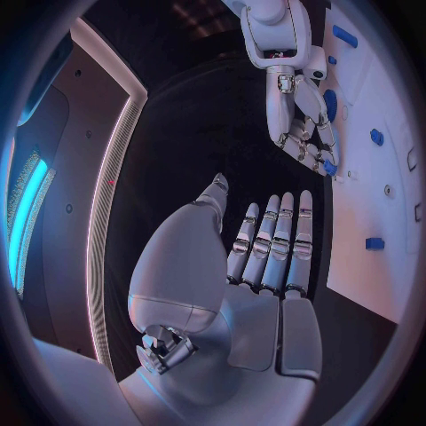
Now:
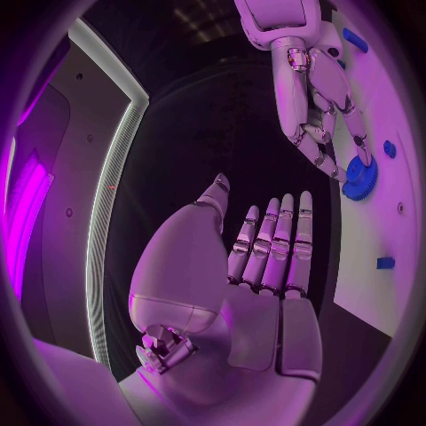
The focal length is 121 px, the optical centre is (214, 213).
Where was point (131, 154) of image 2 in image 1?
[130, 150]
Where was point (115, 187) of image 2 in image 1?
[114, 183]
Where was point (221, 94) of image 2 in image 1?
[220, 89]
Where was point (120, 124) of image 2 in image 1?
[118, 120]
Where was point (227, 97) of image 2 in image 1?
[226, 92]
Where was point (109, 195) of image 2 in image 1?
[108, 191]
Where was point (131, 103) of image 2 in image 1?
[130, 98]
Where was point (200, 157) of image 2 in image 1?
[199, 152]
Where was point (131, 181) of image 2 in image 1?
[131, 176]
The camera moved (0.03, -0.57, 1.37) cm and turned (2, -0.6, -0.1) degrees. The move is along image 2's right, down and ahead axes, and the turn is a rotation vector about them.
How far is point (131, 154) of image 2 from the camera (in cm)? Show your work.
Match in image 1: (130, 150)
Lens distortion: too large to triangulate
Depth by eye ≈ 111.0 cm
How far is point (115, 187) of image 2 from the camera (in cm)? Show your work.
Match in image 1: (114, 183)
Lens distortion: too large to triangulate
Depth by eye ≈ 105.5 cm
